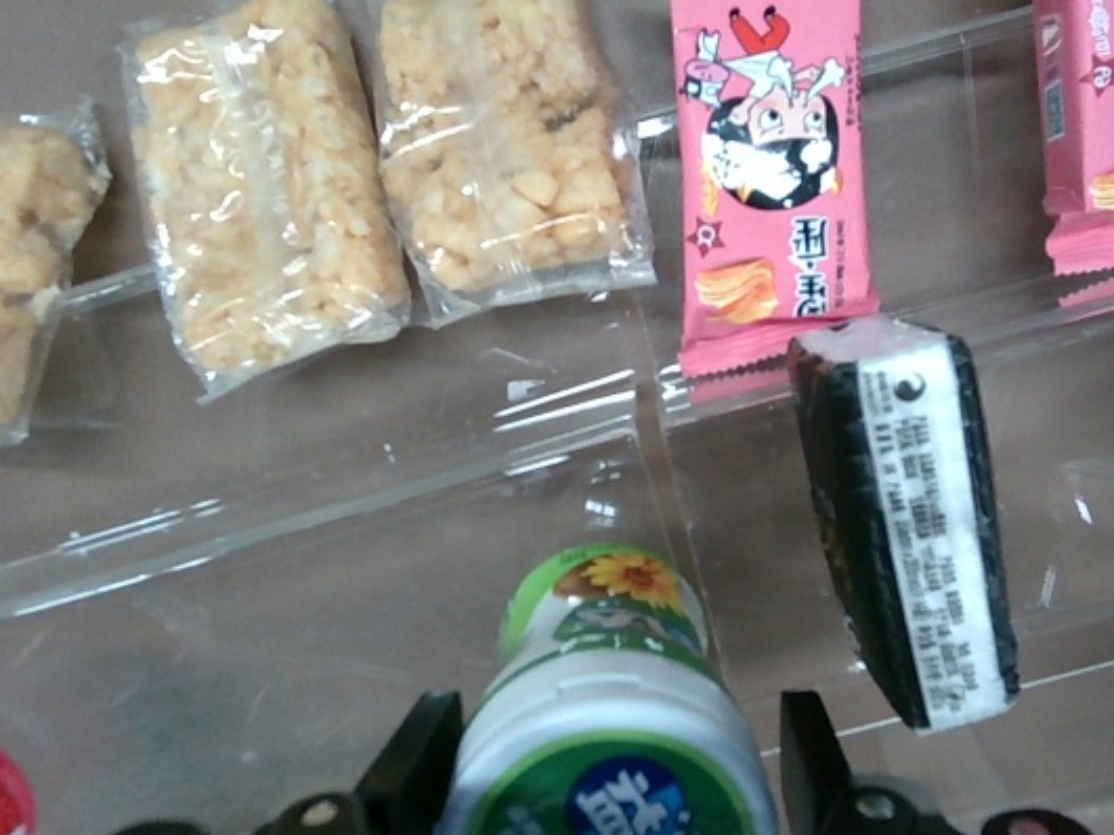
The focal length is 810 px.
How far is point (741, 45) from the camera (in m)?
0.202
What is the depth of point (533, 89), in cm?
22.9
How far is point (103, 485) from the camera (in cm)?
28.1
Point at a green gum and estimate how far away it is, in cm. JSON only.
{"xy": [607, 819], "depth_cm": 12.1}
